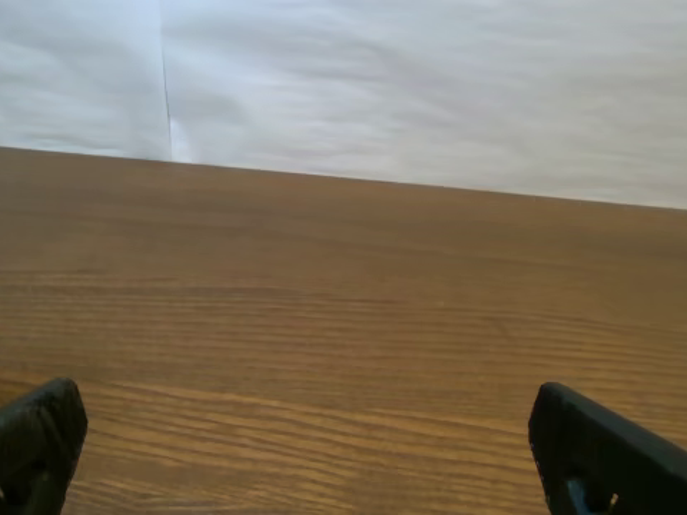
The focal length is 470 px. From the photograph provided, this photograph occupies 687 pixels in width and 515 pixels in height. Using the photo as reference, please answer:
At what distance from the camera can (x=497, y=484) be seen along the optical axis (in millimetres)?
278

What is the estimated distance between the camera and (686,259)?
1.774ft

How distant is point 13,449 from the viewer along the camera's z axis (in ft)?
0.238

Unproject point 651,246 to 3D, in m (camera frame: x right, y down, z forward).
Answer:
(0.347, -0.012, 0.558)

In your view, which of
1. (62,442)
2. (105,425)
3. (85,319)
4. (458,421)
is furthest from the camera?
(85,319)

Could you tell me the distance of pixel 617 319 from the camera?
433 mm

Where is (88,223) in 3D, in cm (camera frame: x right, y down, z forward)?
(-26.7, -3.5, 46.7)

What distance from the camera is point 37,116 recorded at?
1.950 ft

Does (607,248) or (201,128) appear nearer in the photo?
(607,248)

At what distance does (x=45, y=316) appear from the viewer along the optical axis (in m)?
0.345

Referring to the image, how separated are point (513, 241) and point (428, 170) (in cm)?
15.3

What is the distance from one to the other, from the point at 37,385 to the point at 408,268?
0.324 metres

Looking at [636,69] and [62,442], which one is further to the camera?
[636,69]

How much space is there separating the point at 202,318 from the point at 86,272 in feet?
0.408

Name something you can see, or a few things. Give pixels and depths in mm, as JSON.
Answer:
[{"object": "white backdrop", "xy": [421, 86], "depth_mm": 569}]

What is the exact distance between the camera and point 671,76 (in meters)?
0.562

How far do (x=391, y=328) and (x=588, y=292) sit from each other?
0.210m

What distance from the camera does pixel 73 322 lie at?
34.5cm
